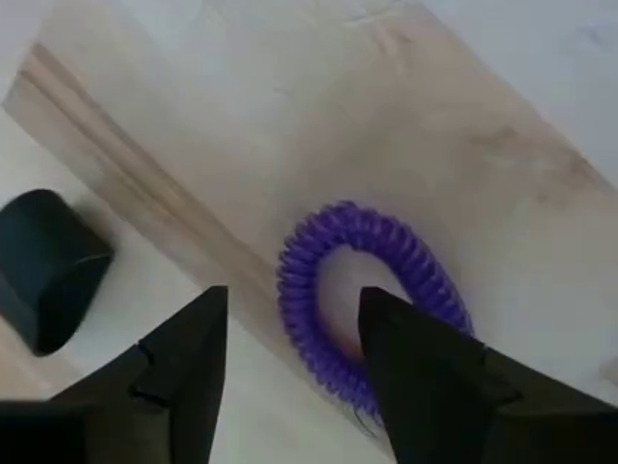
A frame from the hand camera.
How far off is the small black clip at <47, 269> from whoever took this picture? 4 inches
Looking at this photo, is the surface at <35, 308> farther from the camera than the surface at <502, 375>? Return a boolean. true
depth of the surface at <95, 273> 5 inches
